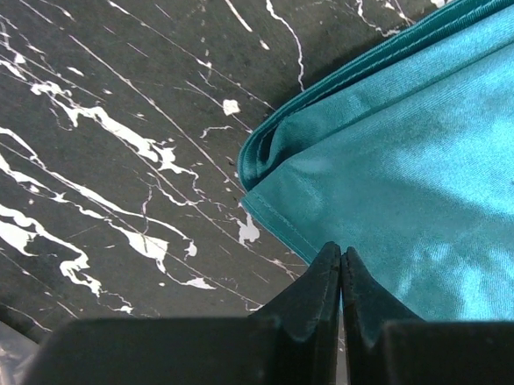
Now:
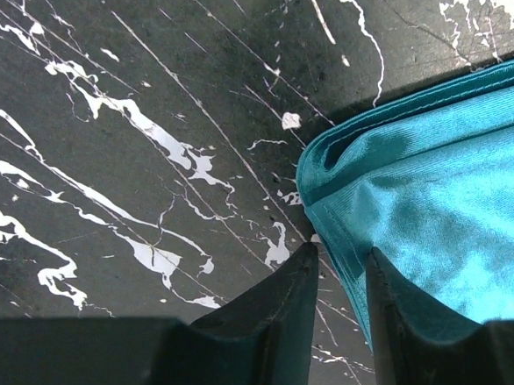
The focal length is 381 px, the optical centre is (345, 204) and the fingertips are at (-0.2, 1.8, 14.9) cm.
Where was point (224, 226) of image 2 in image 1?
[197, 210]
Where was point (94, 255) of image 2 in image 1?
[99, 246]
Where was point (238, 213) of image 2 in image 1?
[205, 197]
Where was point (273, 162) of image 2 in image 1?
[224, 147]
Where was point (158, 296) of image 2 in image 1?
[157, 280]
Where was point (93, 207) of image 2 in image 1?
[90, 204]
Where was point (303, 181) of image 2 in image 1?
[244, 175]
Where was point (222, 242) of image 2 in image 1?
[198, 225]
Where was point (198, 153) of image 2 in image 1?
[161, 146]
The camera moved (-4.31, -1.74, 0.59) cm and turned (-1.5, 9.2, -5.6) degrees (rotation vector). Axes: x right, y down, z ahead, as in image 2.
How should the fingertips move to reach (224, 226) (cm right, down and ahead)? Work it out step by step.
Match in image 1: (197, 210)
Lens distortion: small
Without the rotation = (197, 210) rotated by (1.5, -9.2, 5.6) degrees = (122, 181)
Disparity in x = 122 - 224 = -102 px
Pixels from centre = 122 - 345 = -223 px
Depth = (focal length × move right - pixels from centre × move ahead) / disparity = (381 × (-4.31) - (-223) × 0.59) / (-102) = (-1642.11 - (-131.57)) / (-102) = -1510.54 / (-102) = 14.8 cm
Right of the camera = (x - centre x) × depth / focal length = (224 - 345) × 14.8 / 381 = -4.7 cm
Down from the camera = (y - centre y) × depth / focal length = (226 - 204) × 14.8 / 381 = 0.9 cm
Offset = (right, down, depth) - fingertips = (-4.7, 0.9, 14.8) - (-0.2, 1.8, 14.9) = (-4.5, -0.9, -0.1) cm
Between the fingers? maybe
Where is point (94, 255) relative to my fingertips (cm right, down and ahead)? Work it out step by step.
Match in image 1: (99, 246)
Lens distortion: small
Without the rotation = (99, 246) rotated by (1.5, -9.2, 5.6) degrees = (-1, 210)
Disparity in x = -1 - 94 = -95 px
Pixels from centre = -1 - 345 = -346 px
Depth = (focal length × move right - pixels from centre × move ahead) / disparity = (381 × (-4.31) - (-346) × 0.59) / (-95) = (-1642.11 - (-204.14)) / (-95) = -1437.97 / (-95) = 15.1 cm
Right of the camera ≈ -10.1 cm
Down from the camera ≈ 2.1 cm
Offset = (right, down, depth) - fingertips = (-10.1, 2.1, 15.1) - (-0.2, 1.8, 14.9) = (-9.9, 0.3, 0.2) cm
Between the fingers? no
